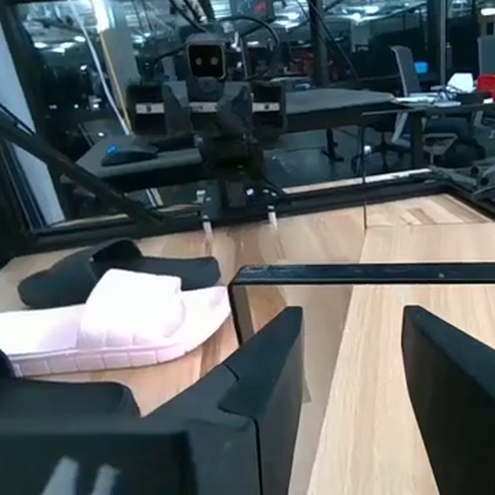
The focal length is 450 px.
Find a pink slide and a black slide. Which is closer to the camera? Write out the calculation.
Pink slide: pixel (144, 321), depth ≈ 39.5 cm
Black slide: pixel (57, 287), depth ≈ 50.5 cm
Compare the depths: 39.5 < 50.5
Closer to the camera: pink slide
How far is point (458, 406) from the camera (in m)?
0.073
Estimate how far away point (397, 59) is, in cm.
349.8
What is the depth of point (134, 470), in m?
0.036
